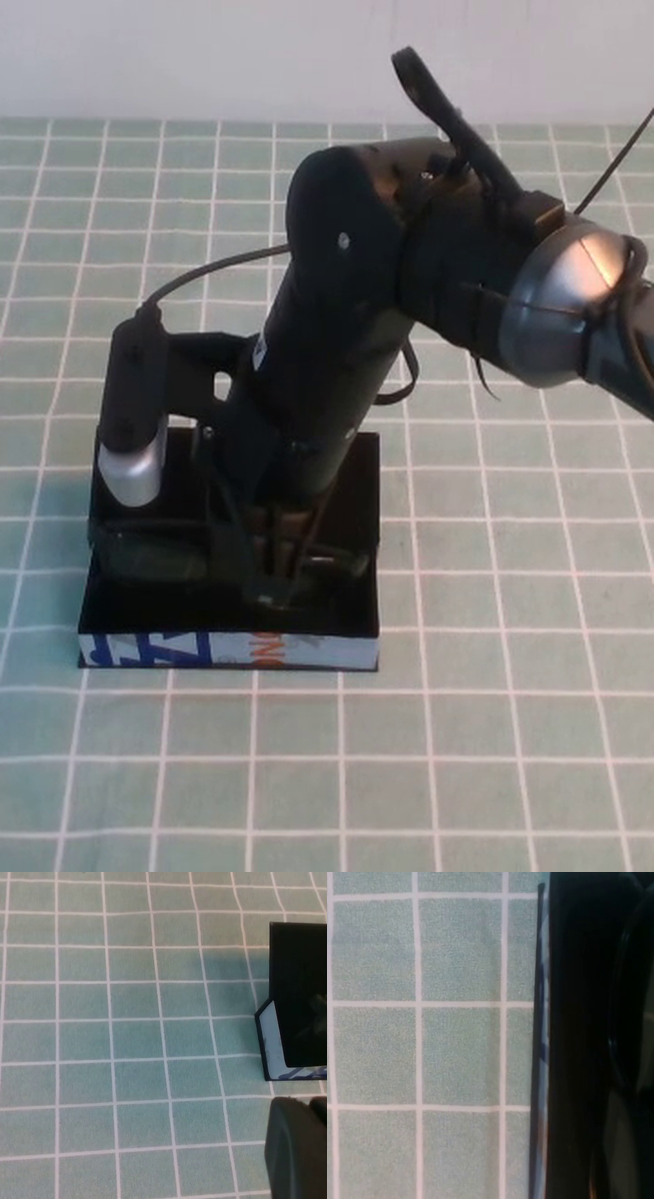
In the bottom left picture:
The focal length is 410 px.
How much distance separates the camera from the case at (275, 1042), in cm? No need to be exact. 37
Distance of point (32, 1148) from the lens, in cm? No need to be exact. 33
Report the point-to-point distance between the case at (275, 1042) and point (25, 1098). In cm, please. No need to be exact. 22
